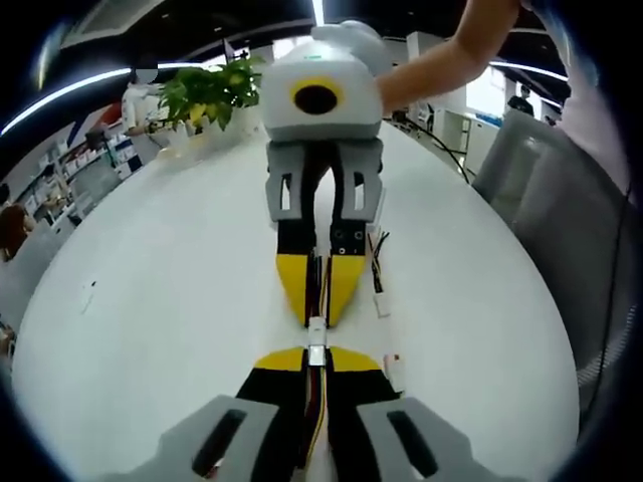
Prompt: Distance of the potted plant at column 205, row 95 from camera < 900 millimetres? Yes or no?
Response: Yes.

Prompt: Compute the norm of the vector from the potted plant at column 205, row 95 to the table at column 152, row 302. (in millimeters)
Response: 568 millimetres.

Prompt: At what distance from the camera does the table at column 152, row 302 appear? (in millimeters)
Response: 157 millimetres.

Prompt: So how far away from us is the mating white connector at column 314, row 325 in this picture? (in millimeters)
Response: 132 millimetres.

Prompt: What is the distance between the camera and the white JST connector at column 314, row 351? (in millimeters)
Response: 114 millimetres.

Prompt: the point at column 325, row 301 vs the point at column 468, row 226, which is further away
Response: The point at column 468, row 226.

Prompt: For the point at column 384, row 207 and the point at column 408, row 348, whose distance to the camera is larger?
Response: The point at column 384, row 207.

